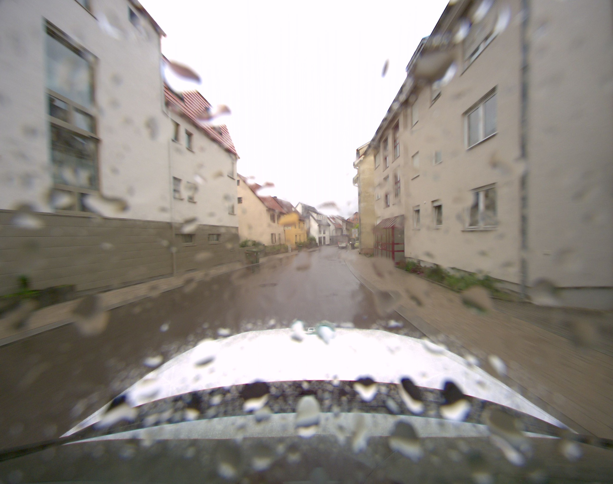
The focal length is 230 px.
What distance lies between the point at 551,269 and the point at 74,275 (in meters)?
13.2

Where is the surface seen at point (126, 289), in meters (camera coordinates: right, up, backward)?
(-6.34, -1.67, -7.91)

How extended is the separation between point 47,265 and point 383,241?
14850mm

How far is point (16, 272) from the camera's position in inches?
226

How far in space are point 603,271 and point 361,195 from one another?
70.0 ft

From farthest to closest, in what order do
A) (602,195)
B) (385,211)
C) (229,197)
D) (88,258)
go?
(229,197) → (385,211) → (88,258) → (602,195)

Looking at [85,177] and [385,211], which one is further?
[385,211]

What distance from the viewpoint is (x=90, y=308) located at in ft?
18.8

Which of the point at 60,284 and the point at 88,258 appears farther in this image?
the point at 88,258

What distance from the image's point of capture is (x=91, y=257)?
752cm

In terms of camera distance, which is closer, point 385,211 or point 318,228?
point 385,211

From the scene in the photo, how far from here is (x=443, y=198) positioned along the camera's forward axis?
9382mm

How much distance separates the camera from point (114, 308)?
5.78 m

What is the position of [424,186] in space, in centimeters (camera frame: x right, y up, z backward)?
(550, 257, -1108)

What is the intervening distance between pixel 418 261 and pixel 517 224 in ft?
17.6

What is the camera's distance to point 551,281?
5621mm

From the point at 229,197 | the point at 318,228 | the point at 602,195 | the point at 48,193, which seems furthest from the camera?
the point at 318,228

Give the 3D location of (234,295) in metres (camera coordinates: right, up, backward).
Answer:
(-2.26, -1.60, -6.76)

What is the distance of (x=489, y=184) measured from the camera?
7.00 m

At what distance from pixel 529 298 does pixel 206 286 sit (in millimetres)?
14614

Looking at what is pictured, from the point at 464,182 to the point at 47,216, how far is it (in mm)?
12903

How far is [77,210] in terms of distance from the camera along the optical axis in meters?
8.91

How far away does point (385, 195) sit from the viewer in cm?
1716
